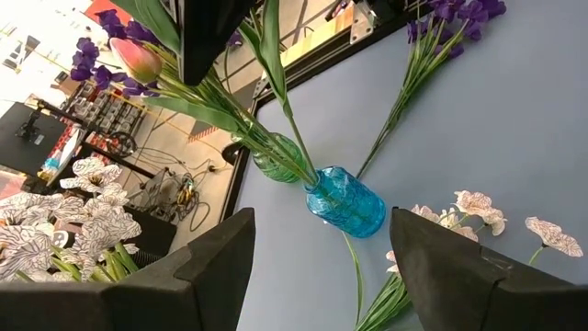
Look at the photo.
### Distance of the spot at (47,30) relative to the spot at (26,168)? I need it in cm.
299.9

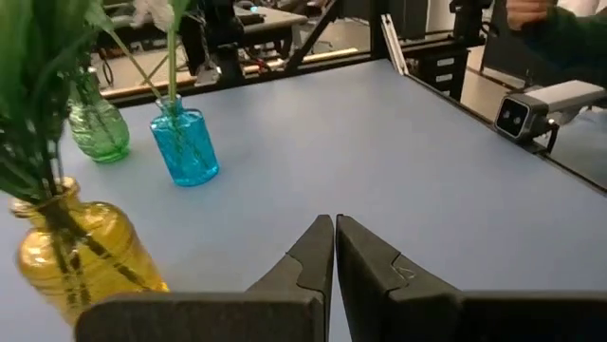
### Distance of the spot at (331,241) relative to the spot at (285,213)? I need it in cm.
25.1

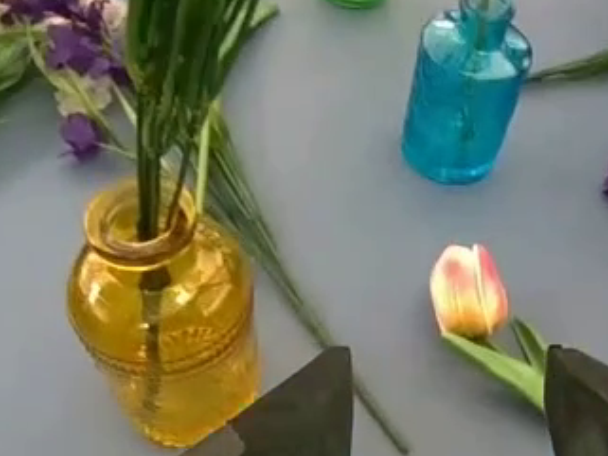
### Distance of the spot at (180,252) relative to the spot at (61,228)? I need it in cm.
17.5

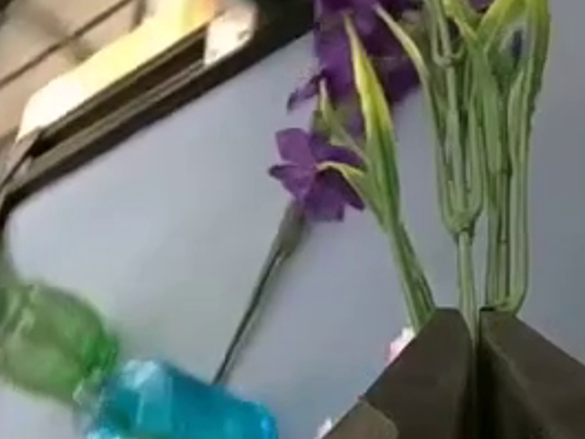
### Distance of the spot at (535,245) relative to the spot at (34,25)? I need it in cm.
369.6

